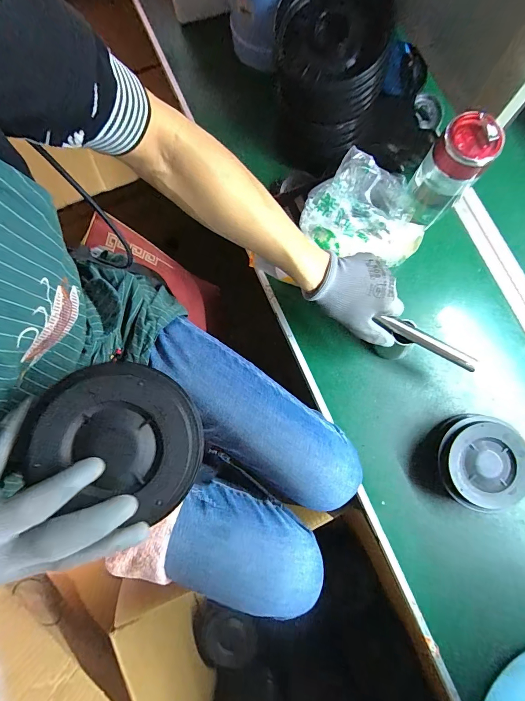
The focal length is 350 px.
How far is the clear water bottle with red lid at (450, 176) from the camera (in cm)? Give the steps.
Opposite edges: (498, 123), (411, 220)
Actual size: about 17.7 cm
Apparent size = sqrt((498 - 411)^2 + (220 - 123)^2) = 130 px
Depth = focal length * actual size / apparent size = 350 * 17.7 / 130 = 47.7 cm
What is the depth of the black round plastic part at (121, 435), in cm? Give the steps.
Opposite edges: (11, 449), (205, 448)
Actual size: about 14.9 cm
Apparent size = sqrt((205 - 11)^2 + (449 - 448)^2) = 194 px
Depth = focal length * actual size / apparent size = 350 * 14.9 / 194 = 26.9 cm
